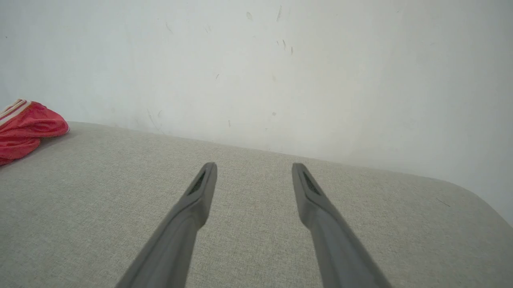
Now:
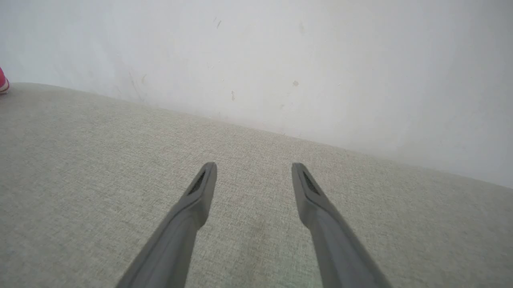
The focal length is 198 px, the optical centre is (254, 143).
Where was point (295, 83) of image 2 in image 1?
[273, 114]
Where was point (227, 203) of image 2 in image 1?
[235, 192]
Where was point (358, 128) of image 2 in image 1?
[319, 142]
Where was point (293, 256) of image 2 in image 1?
[270, 213]
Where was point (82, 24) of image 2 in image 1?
[109, 74]
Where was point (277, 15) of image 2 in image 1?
[257, 71]
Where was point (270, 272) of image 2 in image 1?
[258, 219]
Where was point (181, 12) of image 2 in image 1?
[190, 68]
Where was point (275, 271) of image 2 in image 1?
[261, 218]
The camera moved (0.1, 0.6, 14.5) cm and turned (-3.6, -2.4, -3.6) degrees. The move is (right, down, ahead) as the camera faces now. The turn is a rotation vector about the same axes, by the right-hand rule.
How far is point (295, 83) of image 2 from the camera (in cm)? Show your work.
Same point in image 1: (273, 114)
Lens distortion: small
With the camera's turn undone = (273, 114) rotated by (3.6, 2.4, 3.6) degrees = (284, 103)
Shift in y = 103 - 83 = 20 px
Pixels from centre = 103 - 143 = -40 px
Depth = (focal length * move down - pixels from centre * move ahead) / shift = (198 * 0.6 - (-40) * 14.5) / 20 = (118.8 - (-580)) / 20 = 698.8 / 20 = 34.9 cm
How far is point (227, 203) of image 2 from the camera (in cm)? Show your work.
Same point in image 1: (235, 192)
Lens distortion: small
With the camera's turn undone = (235, 192) rotated by (3.6, 2.4, 3.6) degrees = (241, 178)
Shift in y = 178 - 203 = -25 px
Pixels from centre = 178 - 143 = 35 px
Depth = (focal length * move down - pixels from centre * move ahead) / shift = (198 * 0.6 - 35 * 14.5) / (-25) = (118.8 - 507.5) / (-25) = -388.7 / (-25) = 15.5 cm
